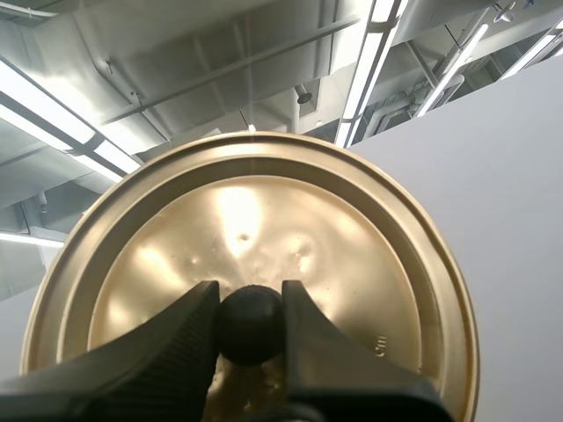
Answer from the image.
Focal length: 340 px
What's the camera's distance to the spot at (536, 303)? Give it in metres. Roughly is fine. ~0.3m
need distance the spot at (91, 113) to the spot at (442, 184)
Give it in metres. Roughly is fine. ~1.9m
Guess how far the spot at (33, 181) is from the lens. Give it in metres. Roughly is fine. ~2.0m
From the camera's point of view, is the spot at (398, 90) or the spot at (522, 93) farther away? the spot at (398, 90)
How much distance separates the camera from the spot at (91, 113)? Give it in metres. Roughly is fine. ~1.8m
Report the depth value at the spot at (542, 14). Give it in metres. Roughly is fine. ~2.3m
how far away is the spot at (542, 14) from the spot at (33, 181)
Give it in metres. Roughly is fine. ~3.4m
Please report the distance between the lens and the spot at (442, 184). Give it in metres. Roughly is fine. ~0.4m
